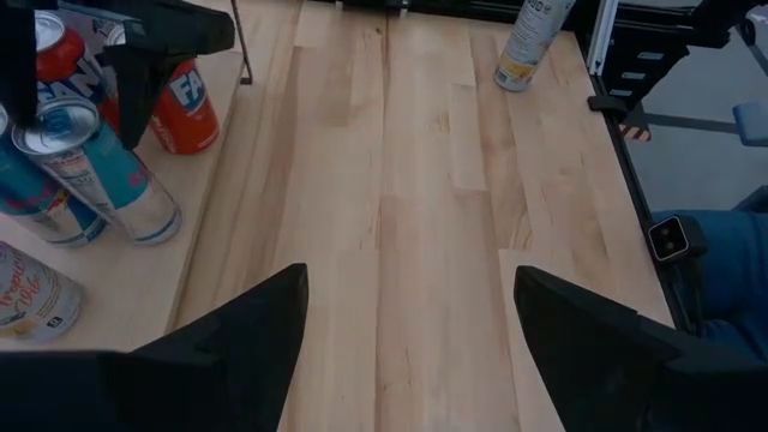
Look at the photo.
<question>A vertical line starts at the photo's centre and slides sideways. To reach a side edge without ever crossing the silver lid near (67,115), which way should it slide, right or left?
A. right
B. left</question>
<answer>A</answer>
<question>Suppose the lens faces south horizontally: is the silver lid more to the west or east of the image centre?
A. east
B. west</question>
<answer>A</answer>
